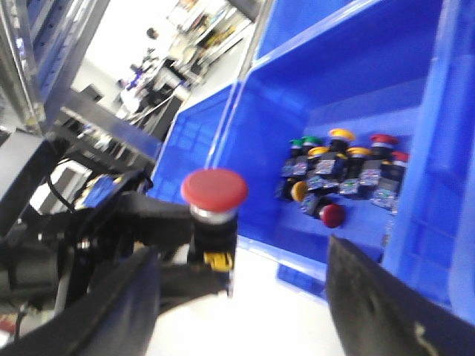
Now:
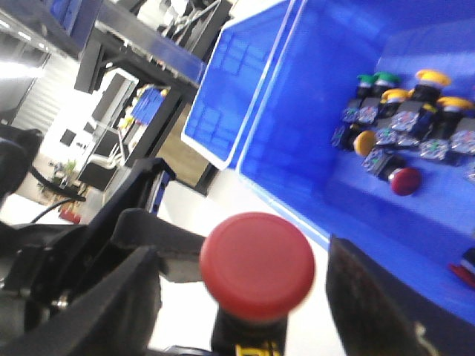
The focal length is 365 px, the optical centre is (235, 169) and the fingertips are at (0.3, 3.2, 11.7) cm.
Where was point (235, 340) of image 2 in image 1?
[202, 248]
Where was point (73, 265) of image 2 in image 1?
[88, 226]
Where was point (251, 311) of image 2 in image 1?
[212, 205]
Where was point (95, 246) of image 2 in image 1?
[100, 218]
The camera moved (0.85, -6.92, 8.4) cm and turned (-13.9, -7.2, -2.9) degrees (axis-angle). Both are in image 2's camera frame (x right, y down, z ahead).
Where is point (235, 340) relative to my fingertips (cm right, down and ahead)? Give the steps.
In image 1: (202, 248)
Lens distortion: small
With the camera's turn undone = (202, 248) rotated by (13.9, 7.2, 2.9) degrees = (247, 157)
Shift in y = 157 - 340 = -183 px
Pixels from centre = 157 - 169 = -12 px
Depth = (focal length * move down - pixels from centre * move ahead) / shift = (365 * (-6.92) - (-12) * 8.4) / (-183) = (-2525.8 - (-100.8)) / (-183) = -2425 / (-183) = 13.3 cm
Right of the camera = (x - centre x) * depth / focal length = (235 - 235) * 13.3 / 365 = 0.0 cm
Down from the camera = (y - centre y) * depth / focal length = (340 - 169) * 13.3 / 365 = 6.2 cm
From the fingertips = (right, down, depth) - fingertips = (0.0, 6.2, 13.3) - (0.3, 3.2, 11.7) = (-0.3, 3.0, 1.6) cm
Between the fingers? no
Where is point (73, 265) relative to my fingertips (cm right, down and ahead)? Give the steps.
In image 1: (88, 226)
Lens distortion: small
With the camera's turn undone = (88, 226) rotated by (13.9, 7.2, 2.9) degrees = (139, 130)
Shift in y = 130 - 265 = -135 px
Pixels from centre = 130 - 169 = -39 px
Depth = (focal length * move down - pixels from centre * move ahead) / shift = (365 * (-6.92) - (-39) * 8.4) / (-135) = (-2525.8 - (-327.6)) / (-135) = -2198.2 / (-135) = 16.3 cm
Right of the camera ≈ -7.1 cm
Down from the camera ≈ 4.2 cm
From the fingertips = (right, down, depth) - fingertips = (-7.1, 4.2, 16.3) - (0.3, 3.2, 11.7) = (-7.4, 1.0, 4.6) cm
Between the fingers? no
